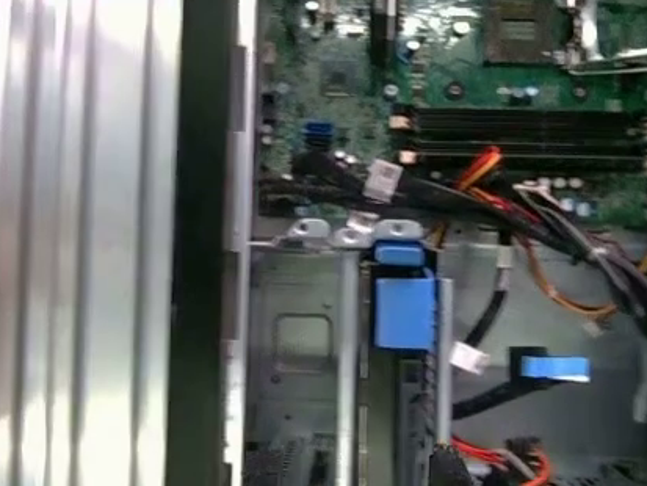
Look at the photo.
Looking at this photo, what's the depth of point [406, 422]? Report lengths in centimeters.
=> 23.7 centimeters
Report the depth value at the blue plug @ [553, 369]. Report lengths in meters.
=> 0.204 meters
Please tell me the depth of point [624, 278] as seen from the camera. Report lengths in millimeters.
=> 304 millimeters
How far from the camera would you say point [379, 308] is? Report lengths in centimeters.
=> 23.4 centimeters
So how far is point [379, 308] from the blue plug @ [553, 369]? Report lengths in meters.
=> 0.064 meters
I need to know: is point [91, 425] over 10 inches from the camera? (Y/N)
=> Y
